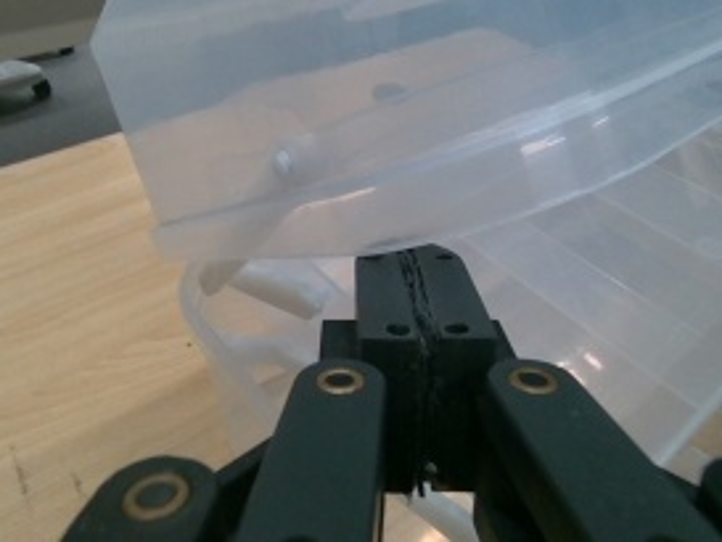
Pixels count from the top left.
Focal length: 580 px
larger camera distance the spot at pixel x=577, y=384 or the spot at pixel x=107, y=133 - The spot at pixel x=107, y=133.
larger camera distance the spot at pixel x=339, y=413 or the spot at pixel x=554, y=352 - The spot at pixel x=554, y=352.
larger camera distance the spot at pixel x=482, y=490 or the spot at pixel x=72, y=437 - The spot at pixel x=72, y=437.
